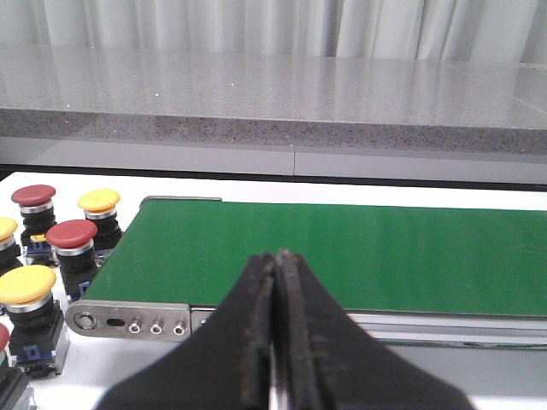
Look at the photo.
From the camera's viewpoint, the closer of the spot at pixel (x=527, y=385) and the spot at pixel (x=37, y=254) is the spot at pixel (x=527, y=385).
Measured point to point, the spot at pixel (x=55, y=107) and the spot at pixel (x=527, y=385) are 25.0 inches apart.
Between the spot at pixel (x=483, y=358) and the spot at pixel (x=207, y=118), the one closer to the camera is the spot at pixel (x=483, y=358).
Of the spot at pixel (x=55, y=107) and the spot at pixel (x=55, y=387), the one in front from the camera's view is the spot at pixel (x=55, y=387).
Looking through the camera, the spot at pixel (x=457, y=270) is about 12.6 inches away.
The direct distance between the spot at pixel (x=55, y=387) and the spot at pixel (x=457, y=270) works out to 12.1 inches.
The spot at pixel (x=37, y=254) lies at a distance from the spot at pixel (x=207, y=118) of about 10.7 inches.
